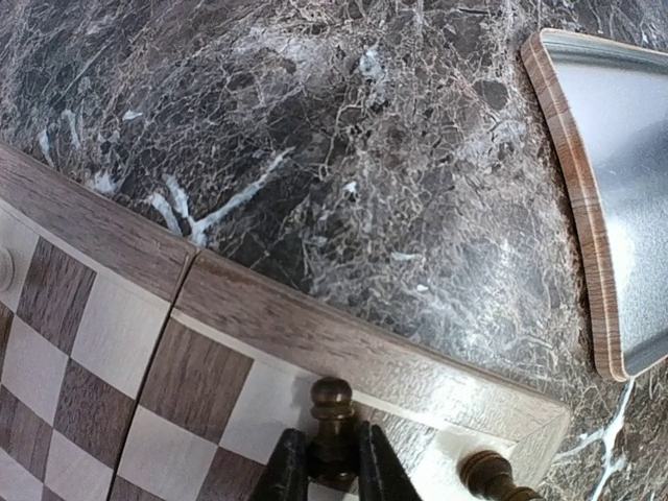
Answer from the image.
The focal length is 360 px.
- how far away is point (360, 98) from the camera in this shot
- 13.2 cm or so.
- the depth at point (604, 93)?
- About 13.7 cm.
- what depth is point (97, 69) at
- Estimated at 12.8 cm.
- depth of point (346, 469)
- Approximately 8.4 cm.
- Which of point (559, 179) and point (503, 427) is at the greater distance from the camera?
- Probably point (559, 179).
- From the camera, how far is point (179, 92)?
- Close to 12.9 cm.
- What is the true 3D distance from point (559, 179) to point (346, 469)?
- Close to 14.3 cm.
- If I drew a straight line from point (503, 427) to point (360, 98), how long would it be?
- Approximately 13.1 cm.
